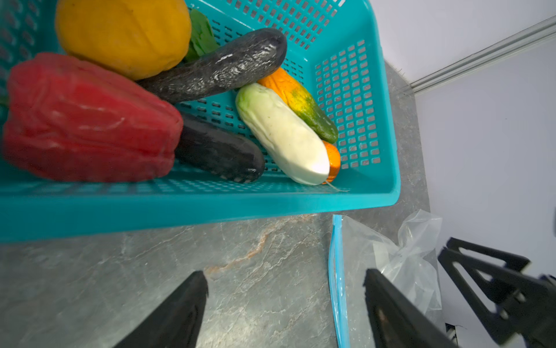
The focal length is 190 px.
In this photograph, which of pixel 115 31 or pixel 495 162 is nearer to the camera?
pixel 115 31

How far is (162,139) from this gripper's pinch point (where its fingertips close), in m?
0.101

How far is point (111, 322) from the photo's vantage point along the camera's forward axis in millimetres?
144

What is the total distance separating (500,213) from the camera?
0.519 meters

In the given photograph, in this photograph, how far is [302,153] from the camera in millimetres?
194

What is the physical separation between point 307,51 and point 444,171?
583 mm

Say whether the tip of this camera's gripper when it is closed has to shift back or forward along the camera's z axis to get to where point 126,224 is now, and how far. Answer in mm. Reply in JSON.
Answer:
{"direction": "back", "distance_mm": 17}

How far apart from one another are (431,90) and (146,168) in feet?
2.806

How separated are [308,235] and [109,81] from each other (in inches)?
9.89

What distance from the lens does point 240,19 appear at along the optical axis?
9.81 inches

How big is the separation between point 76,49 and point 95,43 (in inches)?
0.49

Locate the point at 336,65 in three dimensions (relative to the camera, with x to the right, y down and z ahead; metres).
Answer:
(0.082, -0.149, 0.296)

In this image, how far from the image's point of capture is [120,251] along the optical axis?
0.153 m

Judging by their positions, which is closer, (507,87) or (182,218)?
(182,218)

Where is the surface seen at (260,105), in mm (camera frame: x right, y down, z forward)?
(-21, -63, 201)

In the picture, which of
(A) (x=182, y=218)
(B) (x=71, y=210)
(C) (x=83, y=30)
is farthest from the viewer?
(C) (x=83, y=30)

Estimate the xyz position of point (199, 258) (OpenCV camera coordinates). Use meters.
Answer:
(-0.079, 0.078, 0.186)

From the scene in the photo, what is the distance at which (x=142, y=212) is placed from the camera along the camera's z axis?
0.264 ft

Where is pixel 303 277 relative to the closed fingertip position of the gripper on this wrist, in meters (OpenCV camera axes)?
(0.029, 0.081, 0.165)

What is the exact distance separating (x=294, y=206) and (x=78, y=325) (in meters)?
0.167

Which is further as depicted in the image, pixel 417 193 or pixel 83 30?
pixel 417 193

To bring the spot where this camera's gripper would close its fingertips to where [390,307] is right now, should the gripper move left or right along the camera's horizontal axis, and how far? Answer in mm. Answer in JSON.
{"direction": "right", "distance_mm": 41}

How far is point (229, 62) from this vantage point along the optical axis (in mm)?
181

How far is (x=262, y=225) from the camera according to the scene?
233 millimetres

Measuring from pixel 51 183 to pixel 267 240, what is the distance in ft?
0.606

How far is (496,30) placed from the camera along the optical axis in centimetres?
51.4

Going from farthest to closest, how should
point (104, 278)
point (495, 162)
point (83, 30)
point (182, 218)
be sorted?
point (495, 162), point (104, 278), point (83, 30), point (182, 218)
